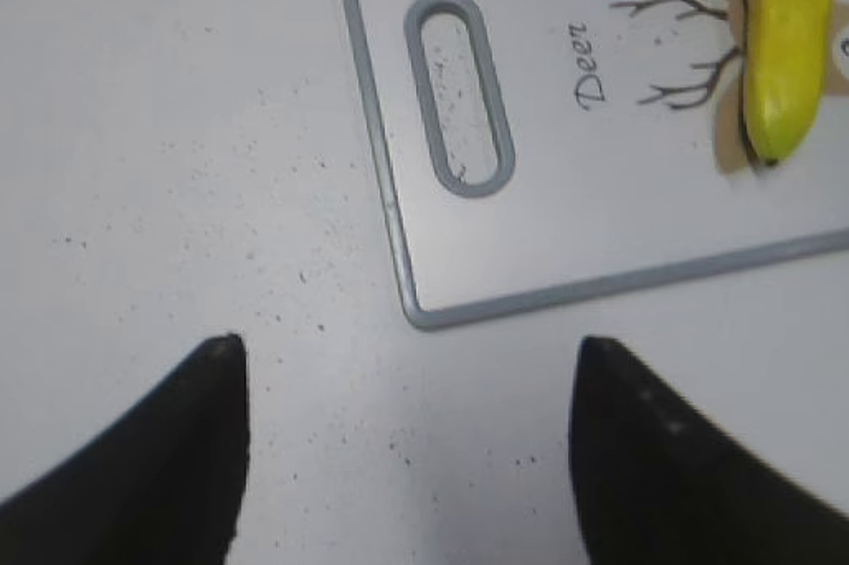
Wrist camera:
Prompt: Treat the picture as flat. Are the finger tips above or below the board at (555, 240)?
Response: Below.

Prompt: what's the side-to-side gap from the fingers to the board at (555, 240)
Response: Right 71 millimetres.

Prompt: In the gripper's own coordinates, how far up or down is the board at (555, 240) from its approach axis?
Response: Down 84 millimetres.

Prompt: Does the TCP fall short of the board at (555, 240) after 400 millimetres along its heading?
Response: Nope.

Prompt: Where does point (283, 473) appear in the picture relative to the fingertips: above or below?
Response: Below.

